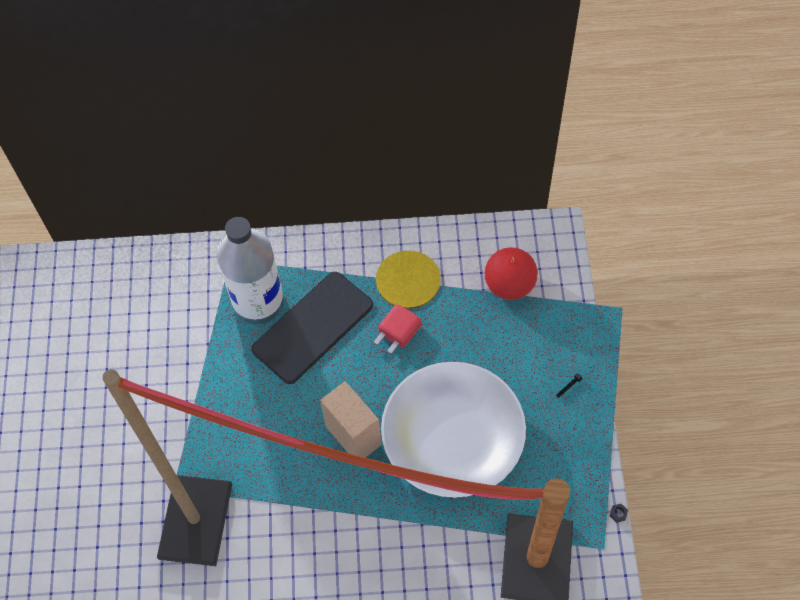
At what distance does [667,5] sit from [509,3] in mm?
1191

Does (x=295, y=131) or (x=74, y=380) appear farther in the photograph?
(x=295, y=131)

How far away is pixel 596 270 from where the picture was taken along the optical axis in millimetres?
2371

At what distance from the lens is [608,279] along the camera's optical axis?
2362 mm

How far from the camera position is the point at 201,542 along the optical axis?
1434 millimetres

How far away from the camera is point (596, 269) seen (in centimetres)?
237.2

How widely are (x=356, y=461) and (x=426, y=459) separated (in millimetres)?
314

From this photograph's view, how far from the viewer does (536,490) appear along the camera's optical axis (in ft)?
3.97

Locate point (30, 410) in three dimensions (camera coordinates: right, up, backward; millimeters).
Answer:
(-473, -141, -1536)

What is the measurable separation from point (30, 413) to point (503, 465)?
60.6 centimetres

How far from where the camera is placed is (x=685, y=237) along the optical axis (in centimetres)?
240.1

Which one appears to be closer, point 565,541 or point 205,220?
point 565,541

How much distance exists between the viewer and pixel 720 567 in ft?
6.87

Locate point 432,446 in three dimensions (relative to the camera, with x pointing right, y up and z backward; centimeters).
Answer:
(4.1, -18.3, -149.5)

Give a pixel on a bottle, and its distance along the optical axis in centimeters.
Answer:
(250,272), 146.3 centimeters

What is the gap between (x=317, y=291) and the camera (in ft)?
5.23

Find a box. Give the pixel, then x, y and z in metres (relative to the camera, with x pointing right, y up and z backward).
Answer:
(351, 421), at (-0.058, -0.144, -1.423)

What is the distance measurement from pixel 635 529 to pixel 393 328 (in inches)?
31.95
